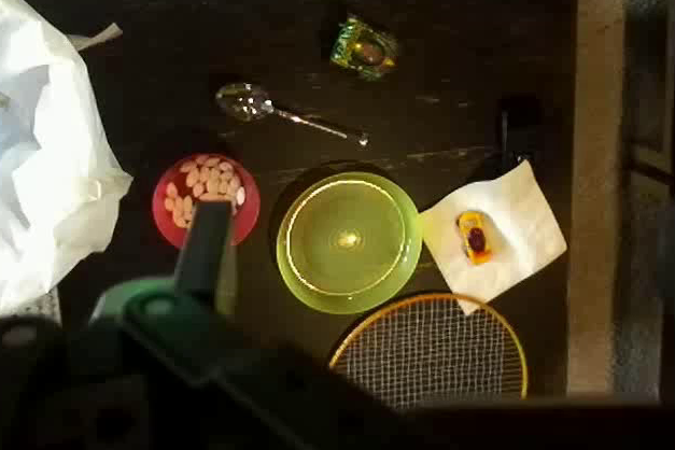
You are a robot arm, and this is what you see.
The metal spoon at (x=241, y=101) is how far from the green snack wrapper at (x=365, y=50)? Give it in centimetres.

around 16 centimetres

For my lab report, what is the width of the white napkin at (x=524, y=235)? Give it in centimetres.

around 16 centimetres

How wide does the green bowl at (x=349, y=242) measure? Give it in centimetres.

around 18 centimetres

